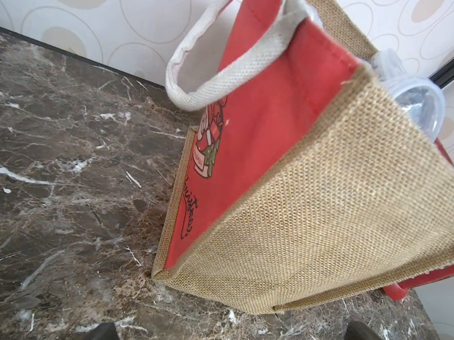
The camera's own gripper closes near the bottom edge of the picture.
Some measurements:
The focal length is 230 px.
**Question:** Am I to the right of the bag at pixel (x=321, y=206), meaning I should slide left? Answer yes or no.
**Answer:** No.

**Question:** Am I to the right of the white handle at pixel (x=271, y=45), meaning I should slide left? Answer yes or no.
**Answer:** No.

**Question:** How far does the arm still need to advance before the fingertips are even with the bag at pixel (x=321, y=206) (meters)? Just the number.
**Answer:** 0.050

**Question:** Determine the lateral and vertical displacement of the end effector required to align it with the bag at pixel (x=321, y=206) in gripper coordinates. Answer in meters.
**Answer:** right: 0.049, up: 0.030

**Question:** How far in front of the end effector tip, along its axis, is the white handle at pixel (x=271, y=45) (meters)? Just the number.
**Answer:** 0.088

